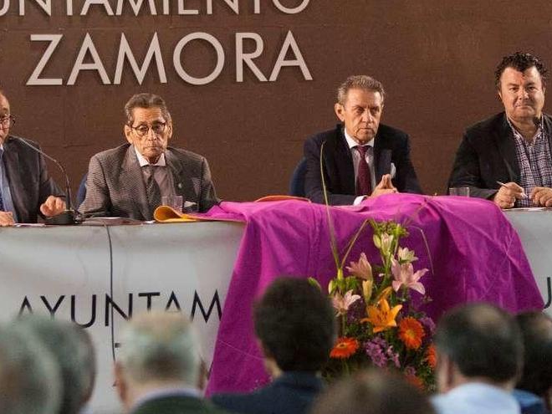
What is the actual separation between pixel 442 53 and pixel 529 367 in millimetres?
8987

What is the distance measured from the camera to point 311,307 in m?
4.54

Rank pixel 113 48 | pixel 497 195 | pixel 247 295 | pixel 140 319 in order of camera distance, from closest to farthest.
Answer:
pixel 140 319, pixel 247 295, pixel 497 195, pixel 113 48

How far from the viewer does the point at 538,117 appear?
10.3 metres

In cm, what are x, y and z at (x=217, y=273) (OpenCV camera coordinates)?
(-19, 22, 783)

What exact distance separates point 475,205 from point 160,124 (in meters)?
2.26

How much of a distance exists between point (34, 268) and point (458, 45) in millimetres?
5750

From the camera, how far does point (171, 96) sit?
1264 centimetres

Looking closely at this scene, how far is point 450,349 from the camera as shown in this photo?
3.85 meters

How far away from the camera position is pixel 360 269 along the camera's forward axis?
7.44 metres

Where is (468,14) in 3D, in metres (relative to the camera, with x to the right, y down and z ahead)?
(1.06, -1.06, 13.09)

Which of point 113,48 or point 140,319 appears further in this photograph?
point 113,48

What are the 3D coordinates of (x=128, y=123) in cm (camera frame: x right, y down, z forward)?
(-63, -35, 1007)

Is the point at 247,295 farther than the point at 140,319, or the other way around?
the point at 247,295

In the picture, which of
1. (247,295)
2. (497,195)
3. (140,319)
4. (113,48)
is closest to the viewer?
(140,319)

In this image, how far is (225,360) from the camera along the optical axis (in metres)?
7.55

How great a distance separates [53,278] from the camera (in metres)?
7.70

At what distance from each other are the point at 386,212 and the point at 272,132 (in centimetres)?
509

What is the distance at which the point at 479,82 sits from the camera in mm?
13050

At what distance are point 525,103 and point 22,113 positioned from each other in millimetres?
3308

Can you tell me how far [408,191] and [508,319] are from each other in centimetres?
629

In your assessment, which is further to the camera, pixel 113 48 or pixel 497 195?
pixel 113 48

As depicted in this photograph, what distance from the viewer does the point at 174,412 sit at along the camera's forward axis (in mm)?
2985
